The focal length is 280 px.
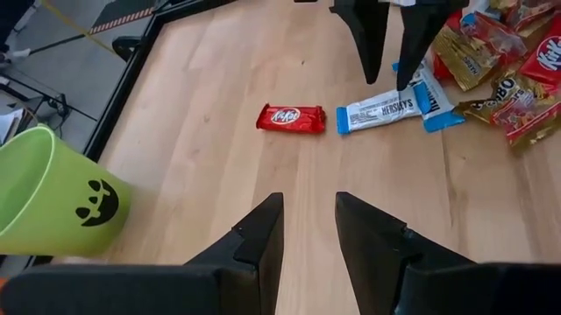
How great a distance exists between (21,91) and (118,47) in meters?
3.008

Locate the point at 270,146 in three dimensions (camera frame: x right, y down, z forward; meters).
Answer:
(-0.014, -0.016, 0.335)

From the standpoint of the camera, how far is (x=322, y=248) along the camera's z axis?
0.258m

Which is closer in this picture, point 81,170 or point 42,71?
point 81,170

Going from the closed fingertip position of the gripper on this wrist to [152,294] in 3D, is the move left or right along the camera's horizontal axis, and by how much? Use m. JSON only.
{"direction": "left", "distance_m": 0.027}

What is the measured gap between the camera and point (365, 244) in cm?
7.7

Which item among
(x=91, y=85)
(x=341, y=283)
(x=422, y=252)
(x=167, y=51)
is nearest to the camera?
(x=422, y=252)

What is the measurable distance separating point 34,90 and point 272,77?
326.4 cm

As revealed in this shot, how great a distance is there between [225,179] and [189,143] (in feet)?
0.308

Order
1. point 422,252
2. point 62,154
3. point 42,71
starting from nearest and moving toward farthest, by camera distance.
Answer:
point 422,252, point 62,154, point 42,71

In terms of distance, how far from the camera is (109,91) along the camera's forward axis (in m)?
2.337

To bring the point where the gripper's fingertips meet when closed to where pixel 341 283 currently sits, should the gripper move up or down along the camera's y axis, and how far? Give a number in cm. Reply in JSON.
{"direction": "down", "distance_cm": 8.4}

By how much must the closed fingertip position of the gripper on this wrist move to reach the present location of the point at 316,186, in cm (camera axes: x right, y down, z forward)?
(2.4, 0.8, 17.9)

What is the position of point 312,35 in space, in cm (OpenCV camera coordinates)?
(4.2, -17.5, 39.6)

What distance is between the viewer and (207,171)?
355 millimetres

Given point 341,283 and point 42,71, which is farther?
point 42,71

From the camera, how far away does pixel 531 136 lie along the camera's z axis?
0.738ft

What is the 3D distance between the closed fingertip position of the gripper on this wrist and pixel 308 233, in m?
0.168

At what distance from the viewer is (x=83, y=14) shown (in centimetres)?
346.5

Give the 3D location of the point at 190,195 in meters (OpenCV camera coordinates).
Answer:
(-0.112, 0.043, 0.348)

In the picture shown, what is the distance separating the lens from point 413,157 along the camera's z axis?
0.866 feet

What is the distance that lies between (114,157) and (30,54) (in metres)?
4.369

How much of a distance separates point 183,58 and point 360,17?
0.358m

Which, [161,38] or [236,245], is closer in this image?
[236,245]

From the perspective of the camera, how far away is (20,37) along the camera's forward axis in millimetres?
3928

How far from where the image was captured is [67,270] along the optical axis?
35mm

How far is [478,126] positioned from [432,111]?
40mm
